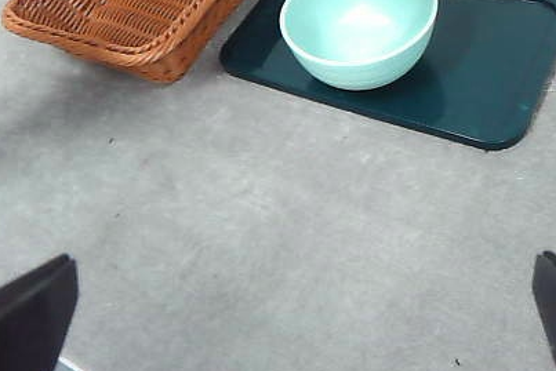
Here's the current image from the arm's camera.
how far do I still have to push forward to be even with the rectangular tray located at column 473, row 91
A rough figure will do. approximately 0.34 m
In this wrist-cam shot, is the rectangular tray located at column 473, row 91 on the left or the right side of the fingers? right
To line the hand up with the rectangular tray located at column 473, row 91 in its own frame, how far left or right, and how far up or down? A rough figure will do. right 0.13 m, then down 0.07 m
